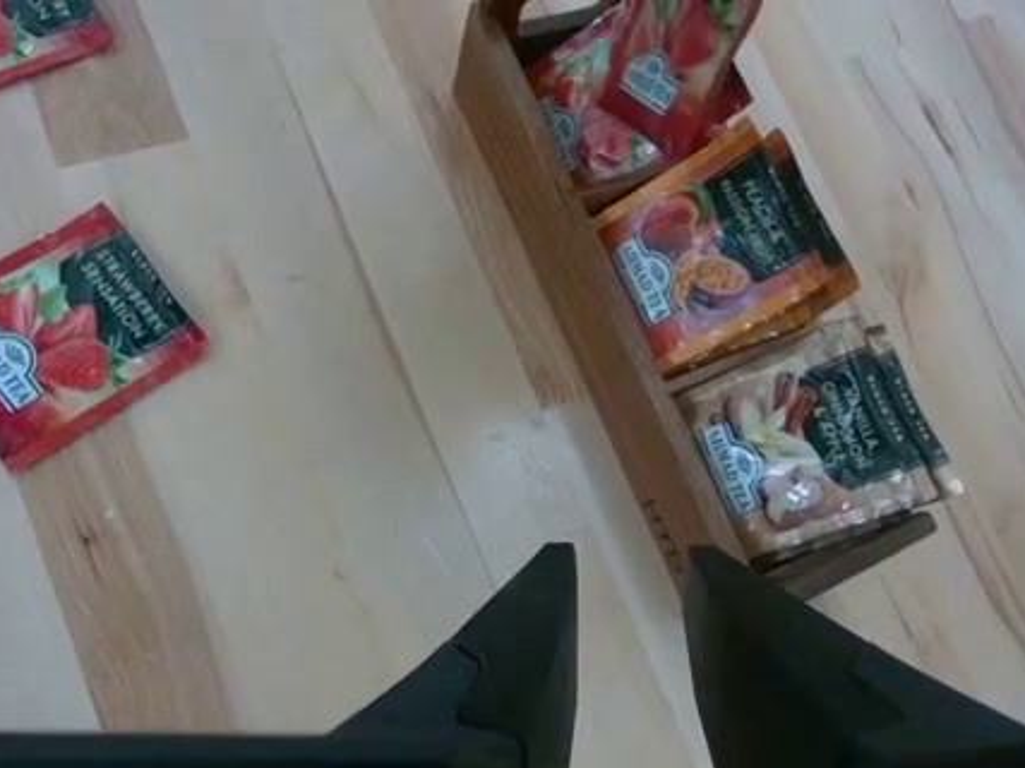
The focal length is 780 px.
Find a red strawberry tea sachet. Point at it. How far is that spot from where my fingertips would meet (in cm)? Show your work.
Where the fingertips would meet: at (634, 570), depth ≈ 10.9 cm
Red strawberry tea sachet: at (61, 332), depth ≈ 26.2 cm
Ahead = object depth - fingertip depth = 26.2 - 10.9 = 15.3 cm
Right of the fingertips ≈ -17.9 cm
Down from the fingertips ≈ -5.4 cm
Total distance = √(ahead² + right² + down²) = √(15.3² + (-17.9)² + (-5.4)²) = 24.2 cm
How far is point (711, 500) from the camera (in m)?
0.265
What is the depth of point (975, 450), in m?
0.357
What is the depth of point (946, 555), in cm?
34.1
